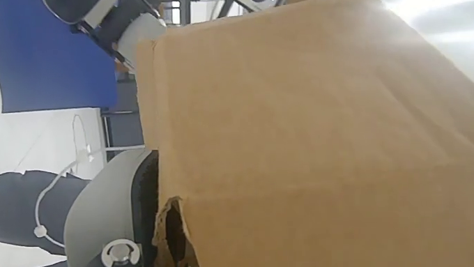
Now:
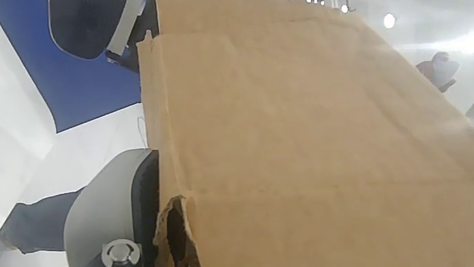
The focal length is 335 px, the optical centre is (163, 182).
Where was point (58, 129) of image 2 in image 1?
[4, 109]
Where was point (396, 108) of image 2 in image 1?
moved
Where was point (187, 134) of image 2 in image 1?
moved
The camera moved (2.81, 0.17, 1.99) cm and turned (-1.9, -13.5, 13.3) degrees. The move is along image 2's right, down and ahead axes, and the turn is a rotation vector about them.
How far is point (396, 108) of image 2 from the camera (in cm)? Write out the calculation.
Match in image 1: it moved, so can't triangulate
Depth by eye ≈ 9.1 cm
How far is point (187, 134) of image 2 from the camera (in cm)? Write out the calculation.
Match in image 1: it moved, so can't triangulate
Depth by eye ≈ 8.7 cm
